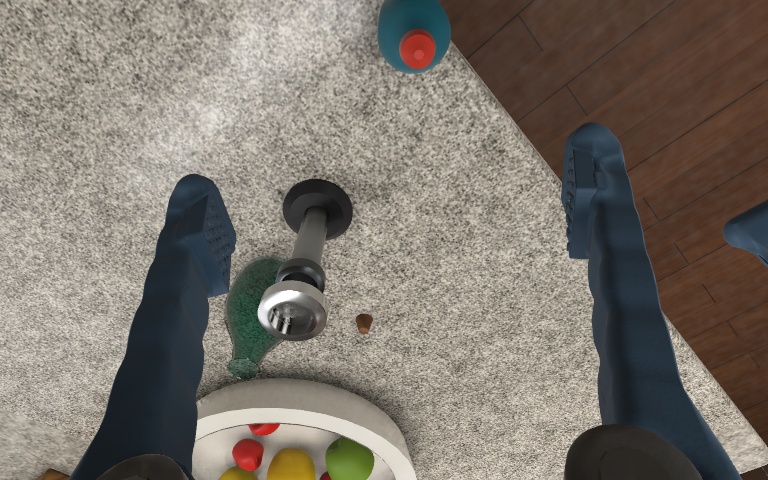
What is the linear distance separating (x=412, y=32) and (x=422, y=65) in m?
0.028

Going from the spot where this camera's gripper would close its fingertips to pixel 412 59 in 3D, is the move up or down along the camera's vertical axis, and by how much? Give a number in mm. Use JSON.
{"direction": "up", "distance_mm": 133}

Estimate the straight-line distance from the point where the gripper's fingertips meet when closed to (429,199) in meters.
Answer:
0.488

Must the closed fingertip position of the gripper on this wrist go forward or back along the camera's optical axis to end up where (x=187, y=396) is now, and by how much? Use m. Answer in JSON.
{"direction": "back", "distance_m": 0.067}

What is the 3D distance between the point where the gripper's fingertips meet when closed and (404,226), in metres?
0.509

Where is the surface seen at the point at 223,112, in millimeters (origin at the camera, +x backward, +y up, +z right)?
(-589, 162, -203)

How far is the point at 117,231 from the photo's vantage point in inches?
27.19

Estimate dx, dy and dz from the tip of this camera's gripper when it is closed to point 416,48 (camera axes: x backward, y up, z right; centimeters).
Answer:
(-21.1, 13.9, 2.5)

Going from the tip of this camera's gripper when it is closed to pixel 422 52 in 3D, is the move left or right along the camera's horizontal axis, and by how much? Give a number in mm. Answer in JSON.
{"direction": "right", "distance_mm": 30}

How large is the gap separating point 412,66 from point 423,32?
0.093ft

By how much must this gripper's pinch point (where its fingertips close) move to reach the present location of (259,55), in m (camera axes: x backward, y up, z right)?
(-0.375, 0.198, -0.149)

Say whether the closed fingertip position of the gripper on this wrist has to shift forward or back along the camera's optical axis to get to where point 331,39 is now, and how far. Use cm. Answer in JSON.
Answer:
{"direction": "forward", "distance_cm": 36.5}

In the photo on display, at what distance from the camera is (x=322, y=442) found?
967 mm

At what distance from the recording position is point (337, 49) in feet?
1.794

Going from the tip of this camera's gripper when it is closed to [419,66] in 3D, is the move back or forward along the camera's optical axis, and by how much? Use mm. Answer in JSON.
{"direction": "forward", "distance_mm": 225}

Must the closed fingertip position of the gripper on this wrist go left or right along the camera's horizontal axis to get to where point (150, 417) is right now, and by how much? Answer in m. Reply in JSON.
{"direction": "left", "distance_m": 0.047}

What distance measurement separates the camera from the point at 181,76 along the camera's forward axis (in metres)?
0.565

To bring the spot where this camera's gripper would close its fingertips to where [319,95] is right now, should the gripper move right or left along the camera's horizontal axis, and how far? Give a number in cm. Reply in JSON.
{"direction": "left", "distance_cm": 8.2}

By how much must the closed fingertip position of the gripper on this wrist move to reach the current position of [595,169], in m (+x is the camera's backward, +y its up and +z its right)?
(0.037, 0.001, 0.061)

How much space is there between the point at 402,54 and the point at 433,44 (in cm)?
2.7
